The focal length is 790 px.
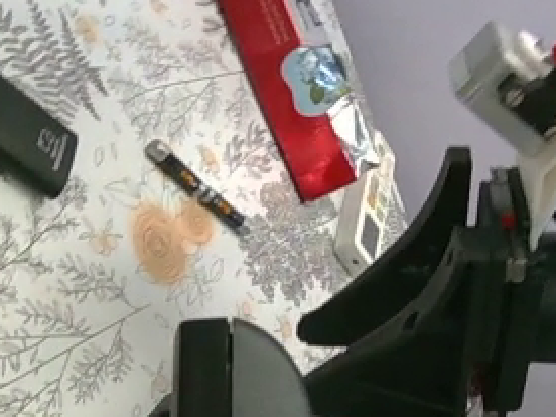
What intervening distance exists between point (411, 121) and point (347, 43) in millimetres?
100

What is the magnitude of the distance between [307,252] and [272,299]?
67 mm

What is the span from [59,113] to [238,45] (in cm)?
20.2

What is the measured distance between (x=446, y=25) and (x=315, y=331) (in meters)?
0.453

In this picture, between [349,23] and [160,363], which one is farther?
[349,23]

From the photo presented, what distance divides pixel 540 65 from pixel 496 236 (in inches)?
2.44

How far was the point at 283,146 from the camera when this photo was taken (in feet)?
1.886

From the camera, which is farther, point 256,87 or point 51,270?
point 256,87

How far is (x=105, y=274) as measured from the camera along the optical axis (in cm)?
38.4

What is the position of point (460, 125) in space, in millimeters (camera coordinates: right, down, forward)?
(170, -75, 767)

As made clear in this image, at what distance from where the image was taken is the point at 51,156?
35.9cm

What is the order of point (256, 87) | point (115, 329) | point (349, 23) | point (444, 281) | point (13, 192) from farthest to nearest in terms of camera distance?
1. point (349, 23)
2. point (256, 87)
3. point (115, 329)
4. point (13, 192)
5. point (444, 281)

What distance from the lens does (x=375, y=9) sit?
78.8 cm

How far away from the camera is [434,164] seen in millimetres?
784

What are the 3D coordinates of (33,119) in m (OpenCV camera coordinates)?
(-0.110, -0.039, 0.358)

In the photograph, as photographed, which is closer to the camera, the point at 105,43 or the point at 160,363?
the point at 160,363

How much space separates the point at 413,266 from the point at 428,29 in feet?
1.467

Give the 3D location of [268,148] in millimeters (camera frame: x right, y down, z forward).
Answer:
(-7, -41, 566)

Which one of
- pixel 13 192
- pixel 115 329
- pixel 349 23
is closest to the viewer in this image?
pixel 13 192

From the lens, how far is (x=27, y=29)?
15.59 inches

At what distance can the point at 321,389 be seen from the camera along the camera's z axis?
0.341 meters

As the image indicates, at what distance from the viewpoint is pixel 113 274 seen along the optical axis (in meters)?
0.388

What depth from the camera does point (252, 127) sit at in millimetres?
555
